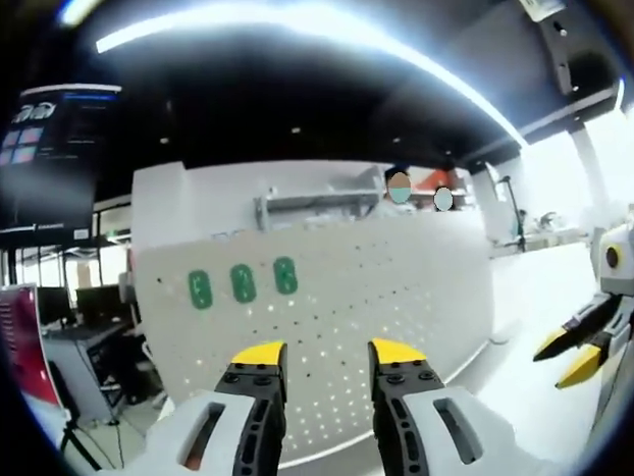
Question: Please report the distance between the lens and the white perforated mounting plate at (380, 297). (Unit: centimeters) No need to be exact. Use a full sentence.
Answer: Measured from the camera, the white perforated mounting plate at (380, 297) is 30 cm away.

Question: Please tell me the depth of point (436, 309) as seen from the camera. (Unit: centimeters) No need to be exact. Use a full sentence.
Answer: The camera sees point (436, 309) at a depth of 34 cm.

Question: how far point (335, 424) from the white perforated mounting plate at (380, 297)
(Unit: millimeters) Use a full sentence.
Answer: The direct distance between point (335, 424) and the white perforated mounting plate at (380, 297) works out to 217 mm.

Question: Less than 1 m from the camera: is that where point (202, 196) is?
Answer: no

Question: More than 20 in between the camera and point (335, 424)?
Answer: no

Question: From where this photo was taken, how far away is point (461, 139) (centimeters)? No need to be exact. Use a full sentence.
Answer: Measured from the camera, point (461, 139) is 304 cm away.

